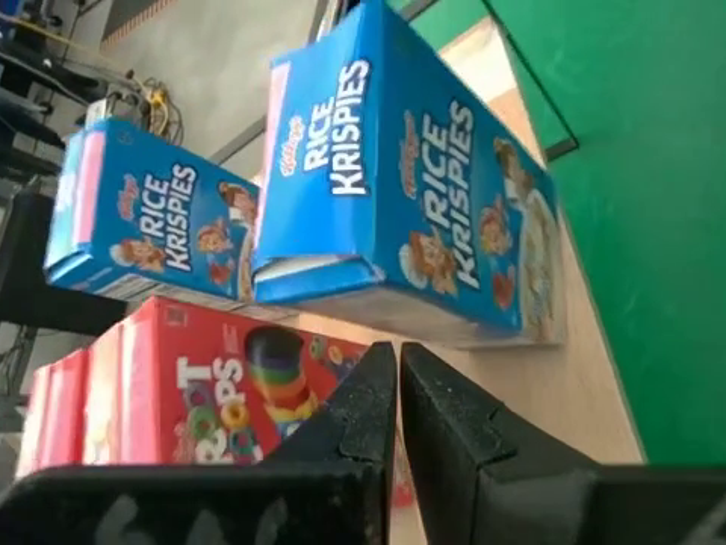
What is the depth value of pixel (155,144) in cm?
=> Approximately 23.3 centimetres
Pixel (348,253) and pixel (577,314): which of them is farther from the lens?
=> Pixel (577,314)
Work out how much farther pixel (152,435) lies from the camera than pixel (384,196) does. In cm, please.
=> Approximately 2.5 centimetres
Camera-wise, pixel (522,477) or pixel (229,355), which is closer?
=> Pixel (522,477)
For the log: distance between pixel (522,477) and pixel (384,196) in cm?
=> Approximately 7.2 centimetres
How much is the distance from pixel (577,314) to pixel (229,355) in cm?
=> Approximately 13.0 centimetres
